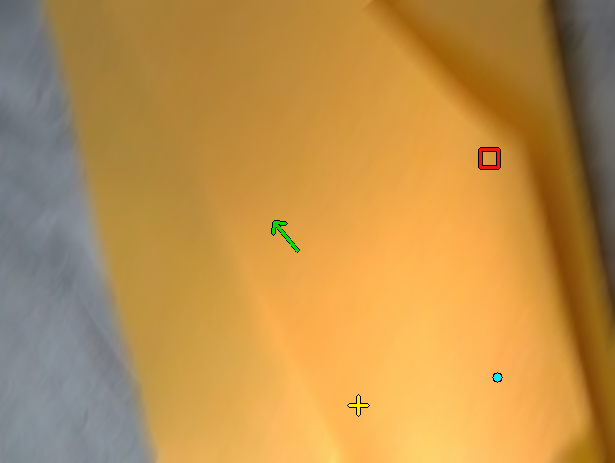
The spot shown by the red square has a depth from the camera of 6.9 cm.
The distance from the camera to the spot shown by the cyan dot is 7.3 cm.
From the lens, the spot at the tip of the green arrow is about 9.7 cm away.
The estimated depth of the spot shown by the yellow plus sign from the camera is 9.1 cm.
